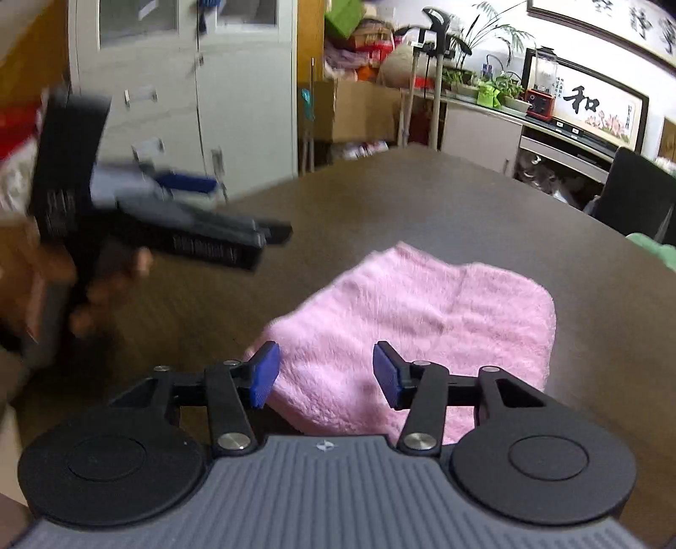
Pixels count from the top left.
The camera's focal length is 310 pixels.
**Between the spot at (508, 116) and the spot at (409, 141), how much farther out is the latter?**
49.7 cm.

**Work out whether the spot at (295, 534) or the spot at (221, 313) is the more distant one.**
The spot at (221, 313).

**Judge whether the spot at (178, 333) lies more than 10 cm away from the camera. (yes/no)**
Yes.

